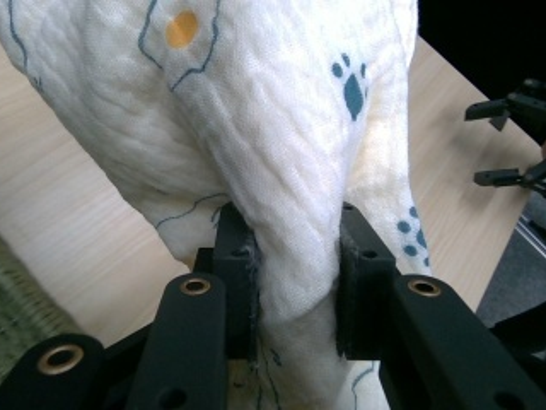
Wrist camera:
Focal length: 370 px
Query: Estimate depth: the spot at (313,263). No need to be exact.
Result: 8 centimeters.
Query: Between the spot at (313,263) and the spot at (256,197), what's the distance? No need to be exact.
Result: 2 centimeters.
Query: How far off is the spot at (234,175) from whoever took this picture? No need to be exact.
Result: 8 centimeters.
